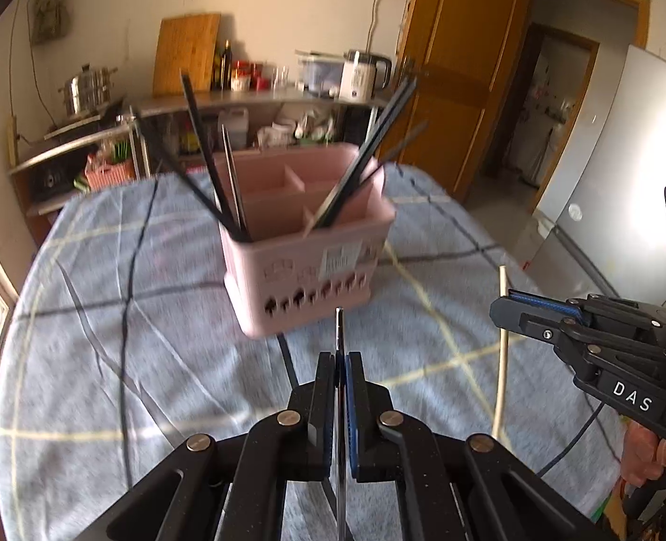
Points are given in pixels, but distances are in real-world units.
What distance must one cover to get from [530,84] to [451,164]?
213.7cm

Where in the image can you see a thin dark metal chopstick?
(339,332)

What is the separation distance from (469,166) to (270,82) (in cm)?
134.1

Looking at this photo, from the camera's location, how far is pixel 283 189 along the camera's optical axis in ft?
0.91

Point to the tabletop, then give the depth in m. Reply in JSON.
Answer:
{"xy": [108, 332], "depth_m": 0.235}

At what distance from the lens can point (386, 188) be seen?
536 mm

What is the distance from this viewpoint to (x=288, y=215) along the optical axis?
246 millimetres

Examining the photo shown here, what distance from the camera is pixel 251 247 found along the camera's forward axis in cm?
20.1

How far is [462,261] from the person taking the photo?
0.40 m

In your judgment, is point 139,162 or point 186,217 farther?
point 139,162

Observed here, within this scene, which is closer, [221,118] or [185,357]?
[185,357]

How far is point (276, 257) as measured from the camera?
0.716 feet

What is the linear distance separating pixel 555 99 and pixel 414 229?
153.79 inches

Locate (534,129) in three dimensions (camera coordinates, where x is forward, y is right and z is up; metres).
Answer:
(2.657, 2.457, 1.793)

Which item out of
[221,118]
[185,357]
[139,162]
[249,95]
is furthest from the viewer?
[221,118]

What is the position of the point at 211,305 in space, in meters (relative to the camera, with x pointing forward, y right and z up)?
(0.286, -0.128, -0.036)

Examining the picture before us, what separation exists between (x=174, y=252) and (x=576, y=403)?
1.778 feet

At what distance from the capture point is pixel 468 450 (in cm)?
6.1

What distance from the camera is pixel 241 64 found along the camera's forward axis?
114.8cm
